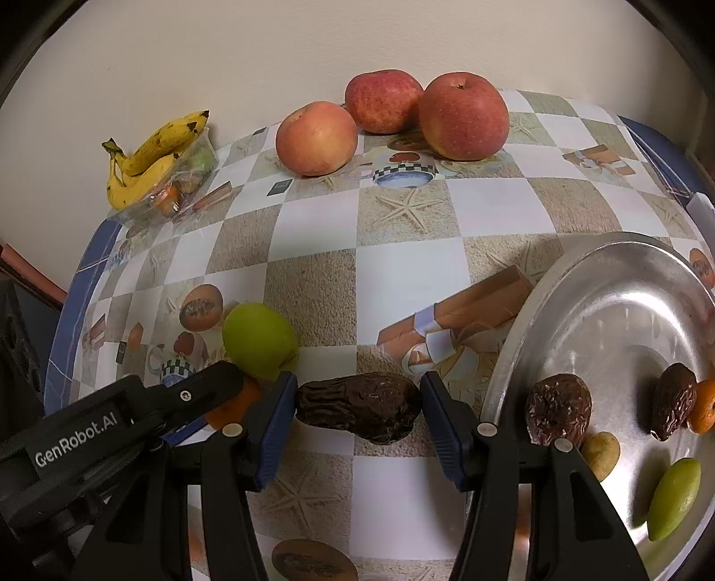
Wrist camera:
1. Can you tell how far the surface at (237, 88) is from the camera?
Estimated at 9.9 inches.
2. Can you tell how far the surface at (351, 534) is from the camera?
Estimated at 4.2 inches.
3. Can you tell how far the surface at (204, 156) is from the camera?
Estimated at 10.9 inches.
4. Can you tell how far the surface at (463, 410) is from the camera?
Estimated at 3.4 inches.
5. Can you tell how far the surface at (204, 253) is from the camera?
Estimated at 8.6 inches.
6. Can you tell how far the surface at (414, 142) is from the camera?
Estimated at 8.6 inches.
